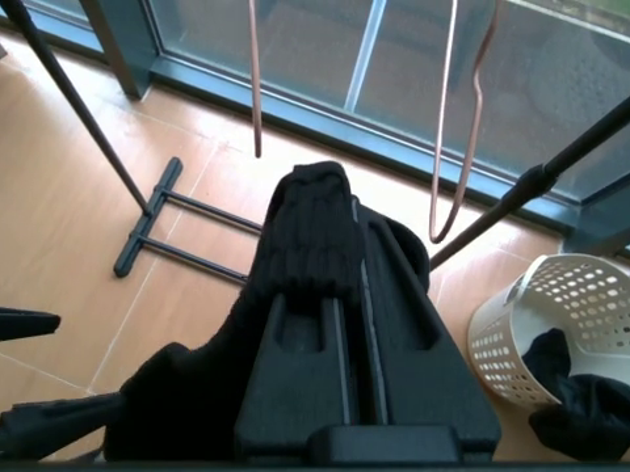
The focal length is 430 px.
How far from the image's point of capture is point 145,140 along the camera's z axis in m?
1.371

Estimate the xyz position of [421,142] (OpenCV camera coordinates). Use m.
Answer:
(0.346, -0.302, 1.387)

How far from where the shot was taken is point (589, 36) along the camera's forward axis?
886mm

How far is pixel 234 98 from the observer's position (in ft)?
4.537

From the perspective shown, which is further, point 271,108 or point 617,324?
point 271,108

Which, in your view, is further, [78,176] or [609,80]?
[78,176]

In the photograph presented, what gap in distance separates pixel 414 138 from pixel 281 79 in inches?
18.27

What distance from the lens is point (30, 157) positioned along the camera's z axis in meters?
1.312

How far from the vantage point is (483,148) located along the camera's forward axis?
52.06 inches

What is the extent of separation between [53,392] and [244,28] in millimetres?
1130

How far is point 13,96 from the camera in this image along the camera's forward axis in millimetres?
1378

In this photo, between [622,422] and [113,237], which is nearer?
[622,422]

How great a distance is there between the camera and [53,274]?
1.203 metres

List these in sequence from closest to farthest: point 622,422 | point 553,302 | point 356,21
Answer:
point 622,422 → point 356,21 → point 553,302

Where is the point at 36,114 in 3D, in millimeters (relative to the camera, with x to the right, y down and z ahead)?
(-905, -394, 1365)

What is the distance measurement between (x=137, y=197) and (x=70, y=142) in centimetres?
41.3

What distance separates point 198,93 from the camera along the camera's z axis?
141.2cm

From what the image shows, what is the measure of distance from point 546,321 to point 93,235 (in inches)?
54.24

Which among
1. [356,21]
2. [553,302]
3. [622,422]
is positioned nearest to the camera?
[622,422]

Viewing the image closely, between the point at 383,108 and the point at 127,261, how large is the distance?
2.905 feet

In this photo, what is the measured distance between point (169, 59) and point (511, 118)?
1079mm

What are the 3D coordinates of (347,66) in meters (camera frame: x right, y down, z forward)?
(0.092, -0.480, 1.210)

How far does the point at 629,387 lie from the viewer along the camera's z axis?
953 mm
